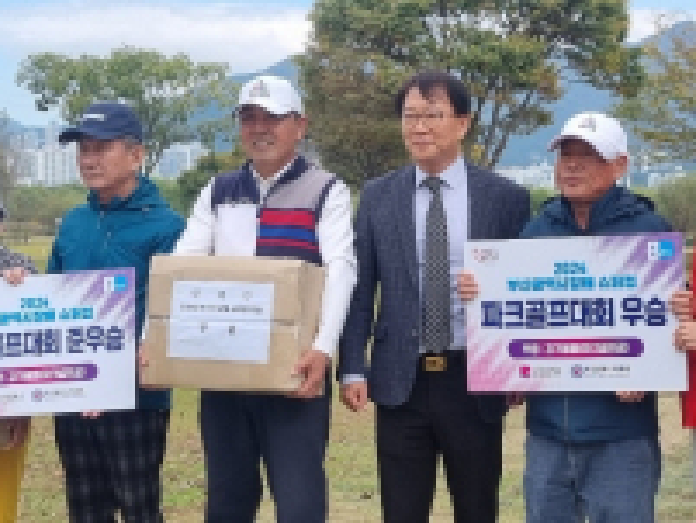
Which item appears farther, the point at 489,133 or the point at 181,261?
the point at 489,133

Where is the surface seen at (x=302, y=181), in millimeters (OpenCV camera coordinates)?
(-146, -266, 5136)

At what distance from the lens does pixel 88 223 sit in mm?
5442

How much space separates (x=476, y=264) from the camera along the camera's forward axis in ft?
15.3

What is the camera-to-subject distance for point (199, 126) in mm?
80868

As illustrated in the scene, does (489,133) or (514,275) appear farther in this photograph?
(489,133)

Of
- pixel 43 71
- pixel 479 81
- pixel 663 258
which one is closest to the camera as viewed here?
pixel 663 258

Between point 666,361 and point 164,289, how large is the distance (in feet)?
5.31

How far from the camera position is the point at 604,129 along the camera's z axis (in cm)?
464

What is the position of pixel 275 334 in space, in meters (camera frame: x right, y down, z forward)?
(-0.22, 0.23, 4.79)

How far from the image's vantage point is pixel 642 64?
5455cm

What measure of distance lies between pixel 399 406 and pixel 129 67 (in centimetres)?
7831

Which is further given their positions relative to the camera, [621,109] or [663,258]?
[621,109]

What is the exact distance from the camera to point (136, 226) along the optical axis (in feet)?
17.7

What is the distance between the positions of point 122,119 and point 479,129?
152 feet

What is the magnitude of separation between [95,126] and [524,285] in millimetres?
1658

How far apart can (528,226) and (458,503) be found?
95cm

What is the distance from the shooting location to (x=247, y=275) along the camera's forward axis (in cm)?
483

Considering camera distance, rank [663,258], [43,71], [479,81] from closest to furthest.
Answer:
[663,258]
[479,81]
[43,71]

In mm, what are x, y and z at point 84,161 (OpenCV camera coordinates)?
(-897, -343, 5348)

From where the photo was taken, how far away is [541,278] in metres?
4.60

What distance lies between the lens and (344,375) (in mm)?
5117

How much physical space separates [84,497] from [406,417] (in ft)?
4.22
